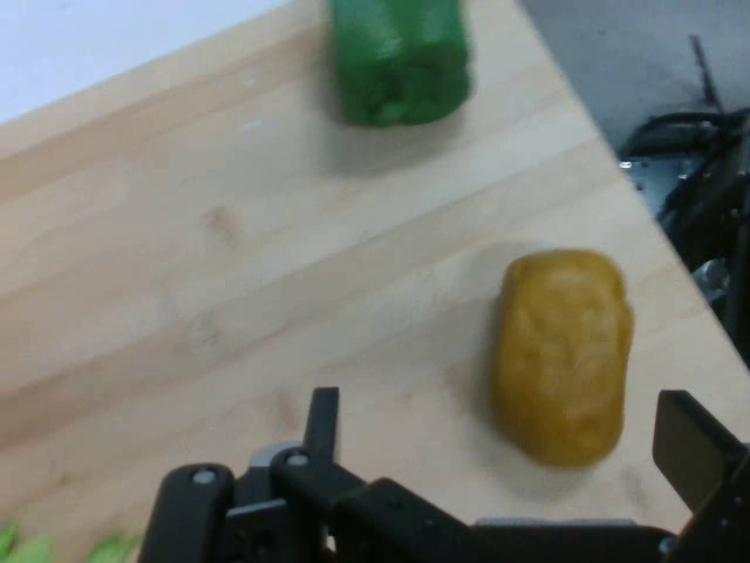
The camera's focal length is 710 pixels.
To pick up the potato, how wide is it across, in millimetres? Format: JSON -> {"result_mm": 53}
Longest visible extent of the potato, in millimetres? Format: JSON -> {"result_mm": 90}
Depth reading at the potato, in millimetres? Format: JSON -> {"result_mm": 281}
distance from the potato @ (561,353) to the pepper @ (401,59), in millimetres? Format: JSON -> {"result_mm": 140}
